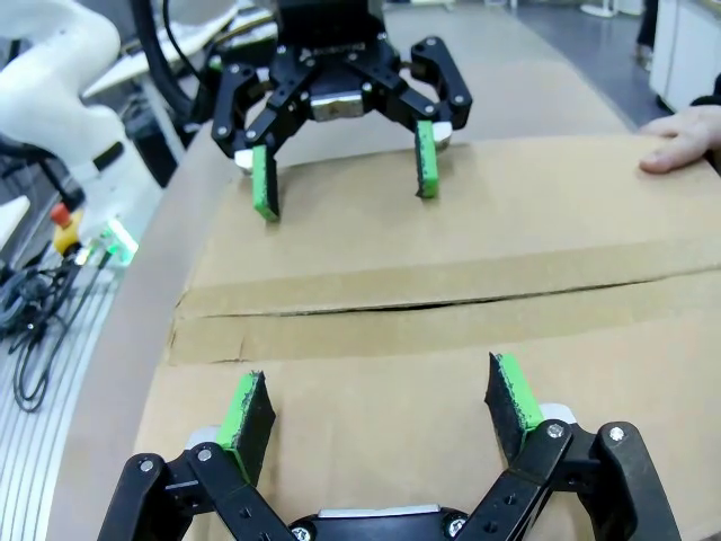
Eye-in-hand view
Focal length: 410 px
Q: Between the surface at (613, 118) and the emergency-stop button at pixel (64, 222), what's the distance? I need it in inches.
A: 37.2 inches
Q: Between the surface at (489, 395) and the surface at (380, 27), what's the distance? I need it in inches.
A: 8.1 inches
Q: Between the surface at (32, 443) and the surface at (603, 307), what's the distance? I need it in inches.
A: 26.0 inches
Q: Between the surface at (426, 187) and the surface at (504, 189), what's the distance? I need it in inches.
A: 1.7 inches
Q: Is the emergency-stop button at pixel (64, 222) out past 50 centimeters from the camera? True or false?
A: True
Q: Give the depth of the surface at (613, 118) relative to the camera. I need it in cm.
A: 42.5 centimeters
